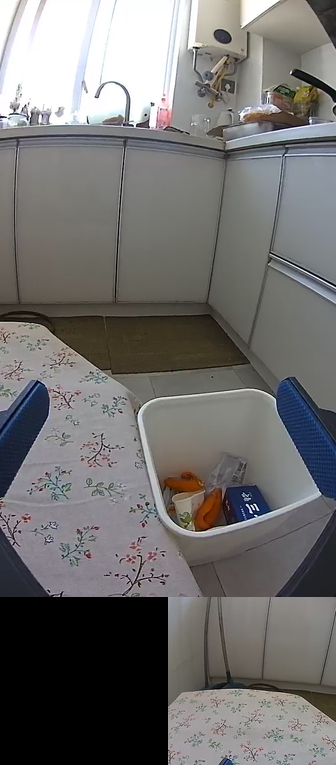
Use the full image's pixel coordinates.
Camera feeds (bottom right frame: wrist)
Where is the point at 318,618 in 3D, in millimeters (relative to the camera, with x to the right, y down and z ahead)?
(373, -399, 891)

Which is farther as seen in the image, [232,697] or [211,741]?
[232,697]

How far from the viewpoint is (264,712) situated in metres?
0.46

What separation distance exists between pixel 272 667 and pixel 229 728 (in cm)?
73.0

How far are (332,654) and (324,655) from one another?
0.05 meters

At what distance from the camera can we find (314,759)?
303 mm

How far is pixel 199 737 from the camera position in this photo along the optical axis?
37.7 cm

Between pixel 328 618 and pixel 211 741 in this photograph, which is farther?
pixel 328 618

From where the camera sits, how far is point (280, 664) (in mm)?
1056

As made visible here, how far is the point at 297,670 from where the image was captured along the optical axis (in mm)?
1057

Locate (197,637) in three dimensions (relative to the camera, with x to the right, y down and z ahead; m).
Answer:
(-0.341, -0.272, 0.939)

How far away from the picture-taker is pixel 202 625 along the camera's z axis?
0.96 metres

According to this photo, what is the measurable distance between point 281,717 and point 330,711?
617 mm

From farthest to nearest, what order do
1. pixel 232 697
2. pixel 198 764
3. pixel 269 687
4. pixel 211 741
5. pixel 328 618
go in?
pixel 269 687 > pixel 328 618 > pixel 232 697 > pixel 211 741 > pixel 198 764

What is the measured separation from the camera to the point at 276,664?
1062 millimetres

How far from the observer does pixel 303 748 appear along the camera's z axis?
33.5 cm

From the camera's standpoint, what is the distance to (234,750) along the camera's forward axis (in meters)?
0.34

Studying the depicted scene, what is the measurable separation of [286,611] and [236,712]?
0.72 meters

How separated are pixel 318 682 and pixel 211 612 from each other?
0.87 meters

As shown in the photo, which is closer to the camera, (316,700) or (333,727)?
(333,727)

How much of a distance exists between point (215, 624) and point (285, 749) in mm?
920

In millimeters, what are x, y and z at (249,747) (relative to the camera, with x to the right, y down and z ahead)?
(-11, 147, 347)

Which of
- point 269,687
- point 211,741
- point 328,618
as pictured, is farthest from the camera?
point 269,687
